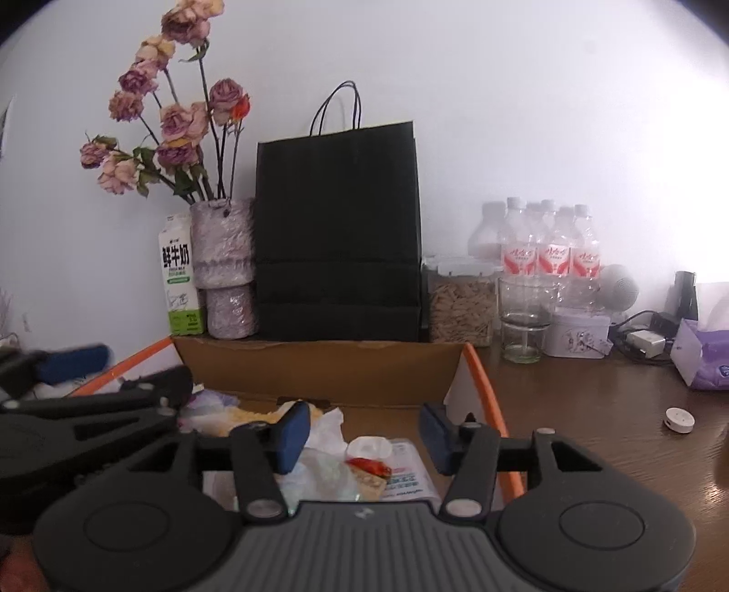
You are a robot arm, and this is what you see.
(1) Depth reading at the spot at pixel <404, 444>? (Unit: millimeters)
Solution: Its depth is about 216 millimetres.
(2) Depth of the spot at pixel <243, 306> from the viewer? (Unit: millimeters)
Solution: It's roughly 565 millimetres from the lens.
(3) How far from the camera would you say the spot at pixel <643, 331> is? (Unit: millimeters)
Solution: It's about 445 millimetres away.
